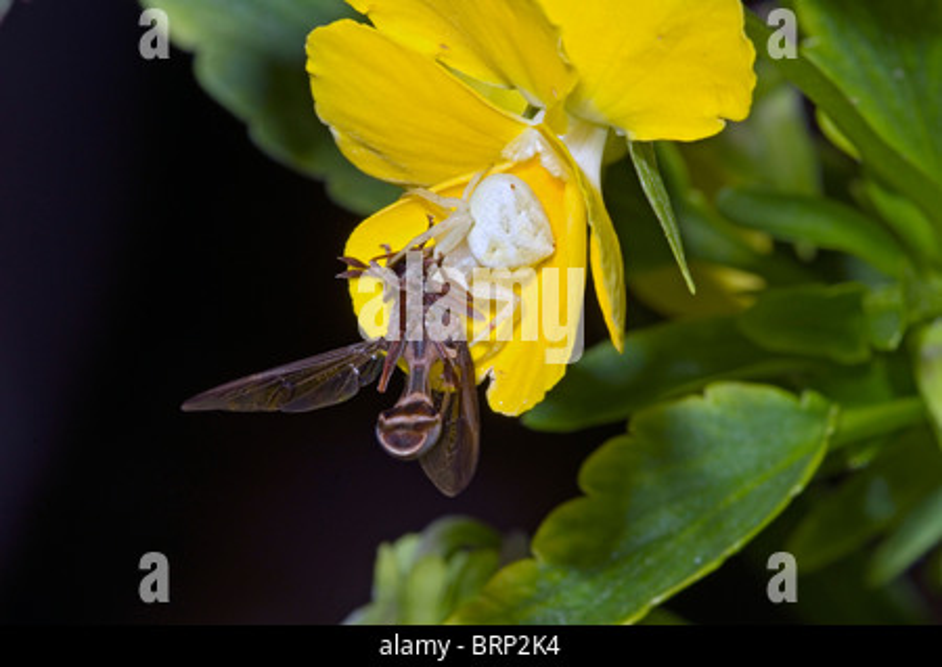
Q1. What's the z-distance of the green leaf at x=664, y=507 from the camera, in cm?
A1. approx. 10.6 centimetres

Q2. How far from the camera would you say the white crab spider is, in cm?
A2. approx. 8.8 centimetres

